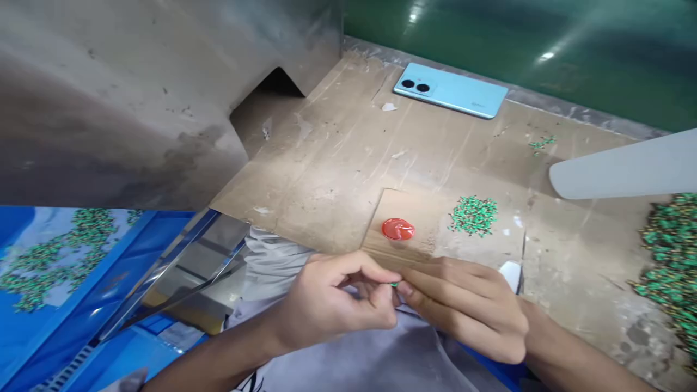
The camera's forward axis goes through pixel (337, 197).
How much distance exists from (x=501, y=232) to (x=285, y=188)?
12.17 inches

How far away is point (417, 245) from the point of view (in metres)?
0.23

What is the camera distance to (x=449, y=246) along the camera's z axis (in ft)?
0.75

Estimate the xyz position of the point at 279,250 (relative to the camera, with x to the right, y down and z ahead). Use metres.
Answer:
(-0.109, 0.133, 0.320)

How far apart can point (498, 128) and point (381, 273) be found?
329 mm

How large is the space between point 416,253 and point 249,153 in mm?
304

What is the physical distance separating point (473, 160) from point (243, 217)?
1.147 feet

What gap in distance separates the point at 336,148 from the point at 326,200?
4.14 inches

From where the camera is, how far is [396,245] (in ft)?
0.74

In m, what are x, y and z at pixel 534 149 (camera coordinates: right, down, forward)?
(0.293, -0.094, 0.253)

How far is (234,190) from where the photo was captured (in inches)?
9.67

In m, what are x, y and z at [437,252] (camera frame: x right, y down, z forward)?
(0.134, 0.097, 0.227)

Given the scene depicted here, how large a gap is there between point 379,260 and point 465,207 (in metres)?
0.15

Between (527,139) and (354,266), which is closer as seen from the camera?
(354,266)

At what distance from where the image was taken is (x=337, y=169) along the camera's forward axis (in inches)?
9.83

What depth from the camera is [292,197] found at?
24.3 centimetres

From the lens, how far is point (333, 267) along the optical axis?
0.13 meters

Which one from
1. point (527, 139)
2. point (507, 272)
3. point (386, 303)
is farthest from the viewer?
point (527, 139)

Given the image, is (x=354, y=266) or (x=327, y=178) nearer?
(x=354, y=266)

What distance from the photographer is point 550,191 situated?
0.795 feet

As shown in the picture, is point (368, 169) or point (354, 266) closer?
point (354, 266)

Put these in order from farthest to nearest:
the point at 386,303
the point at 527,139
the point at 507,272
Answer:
the point at 527,139
the point at 507,272
the point at 386,303

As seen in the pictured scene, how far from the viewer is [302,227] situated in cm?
23.4
